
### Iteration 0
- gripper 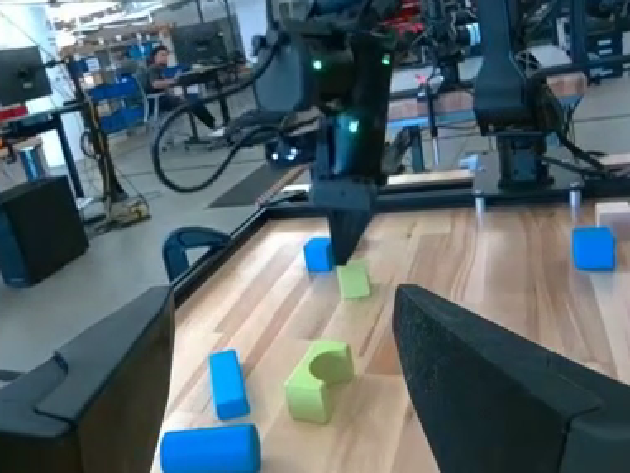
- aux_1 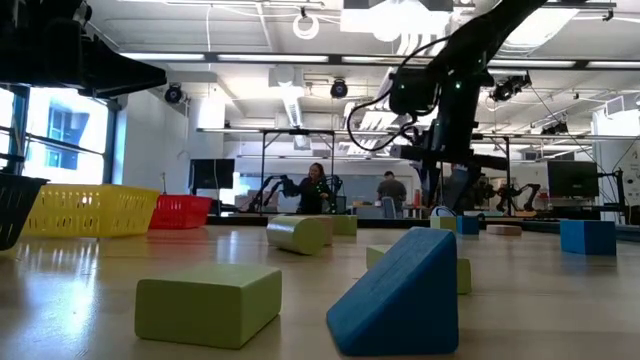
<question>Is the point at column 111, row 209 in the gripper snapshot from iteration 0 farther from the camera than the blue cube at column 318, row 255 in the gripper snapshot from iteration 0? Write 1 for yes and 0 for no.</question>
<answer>1</answer>
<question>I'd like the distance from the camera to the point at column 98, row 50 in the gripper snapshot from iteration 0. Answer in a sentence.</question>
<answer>The depth of the point at column 98, row 50 in the gripper snapshot from iteration 0 is 5026 millimetres.</answer>

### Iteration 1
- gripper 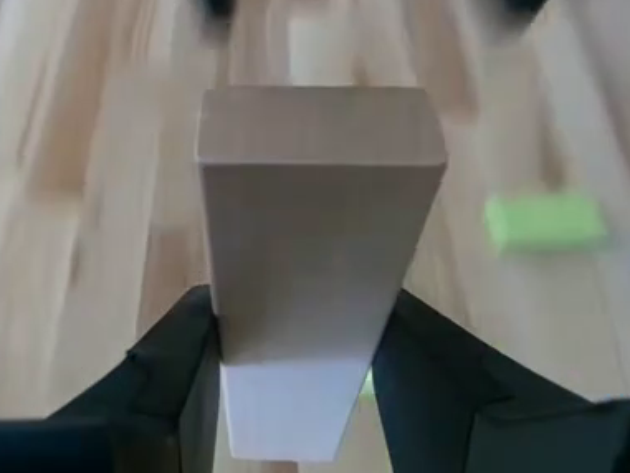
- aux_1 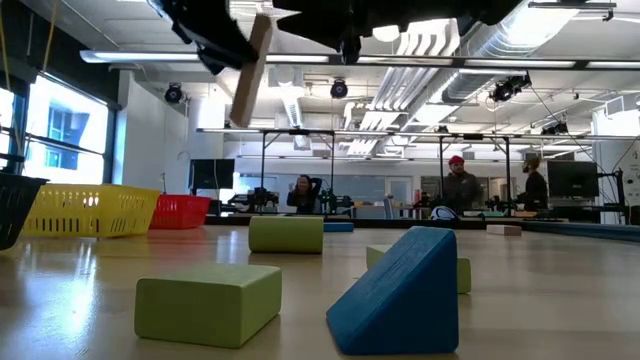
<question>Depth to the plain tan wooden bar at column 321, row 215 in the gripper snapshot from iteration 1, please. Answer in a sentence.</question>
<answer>The plain tan wooden bar at column 321, row 215 in the gripper snapshot from iteration 1 appears at a camera distance of 69 millimetres.</answer>
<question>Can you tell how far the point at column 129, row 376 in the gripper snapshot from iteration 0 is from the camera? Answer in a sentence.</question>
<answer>The depth of the point at column 129, row 376 in the gripper snapshot from iteration 0 is 72 millimetres.</answer>
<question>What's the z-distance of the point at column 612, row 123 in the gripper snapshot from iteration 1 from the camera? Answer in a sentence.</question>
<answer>The distance between the camera and the point at column 612, row 123 in the gripper snapshot from iteration 1 comes out to 395 millimetres.</answer>
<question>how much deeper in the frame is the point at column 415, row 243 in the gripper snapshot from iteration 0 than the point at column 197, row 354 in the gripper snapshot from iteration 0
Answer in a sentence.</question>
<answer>Measured from the camera, the point at column 415, row 243 in the gripper snapshot from iteration 0 sits behind the point at column 197, row 354 in the gripper snapshot from iteration 0 by 162 millimetres.</answer>
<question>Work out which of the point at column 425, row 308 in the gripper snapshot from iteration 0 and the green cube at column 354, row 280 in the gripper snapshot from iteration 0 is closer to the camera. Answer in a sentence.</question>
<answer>Between the point at column 425, row 308 in the gripper snapshot from iteration 0 and the green cube at column 354, row 280 in the gripper snapshot from iteration 0, the one more in the foreground is the point at column 425, row 308 in the gripper snapshot from iteration 0.</answer>
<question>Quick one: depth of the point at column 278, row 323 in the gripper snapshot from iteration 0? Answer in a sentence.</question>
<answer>The camera depth at the point at column 278, row 323 in the gripper snapshot from iteration 0 is 537 millimetres.</answer>
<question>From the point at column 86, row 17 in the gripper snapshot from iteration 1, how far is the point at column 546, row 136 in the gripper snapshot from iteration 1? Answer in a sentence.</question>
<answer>The point at column 546, row 136 in the gripper snapshot from iteration 1 lies at a distance from the point at column 86, row 17 in the gripper snapshot from iteration 1 of about 345 millimetres.</answer>
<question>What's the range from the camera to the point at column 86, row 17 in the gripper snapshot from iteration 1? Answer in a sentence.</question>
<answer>The z-distance from the camera to the point at column 86, row 17 in the gripper snapshot from iteration 1 is 387 millimetres.</answer>
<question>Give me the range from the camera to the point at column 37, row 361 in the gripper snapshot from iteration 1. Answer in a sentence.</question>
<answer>The photo places the point at column 37, row 361 in the gripper snapshot from iteration 1 at a depth of 275 millimetres.</answer>
